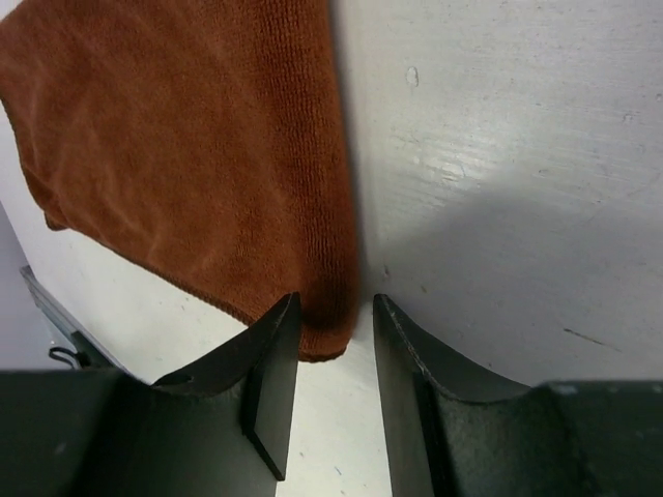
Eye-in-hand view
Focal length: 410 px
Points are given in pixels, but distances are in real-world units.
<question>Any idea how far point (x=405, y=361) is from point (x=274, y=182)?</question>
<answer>It comes to 7.6 centimetres.</answer>
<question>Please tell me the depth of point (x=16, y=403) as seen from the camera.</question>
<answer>I'd say 3.2 centimetres.</answer>
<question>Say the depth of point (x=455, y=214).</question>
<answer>Depth: 11.8 centimetres.</answer>
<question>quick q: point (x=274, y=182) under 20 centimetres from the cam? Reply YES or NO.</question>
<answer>YES</answer>
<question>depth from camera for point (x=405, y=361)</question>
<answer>It's roughly 9.1 centimetres from the lens.</answer>
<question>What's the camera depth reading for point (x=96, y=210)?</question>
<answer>It's 25.7 centimetres away.</answer>
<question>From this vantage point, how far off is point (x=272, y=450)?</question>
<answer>Close to 10.1 centimetres.</answer>
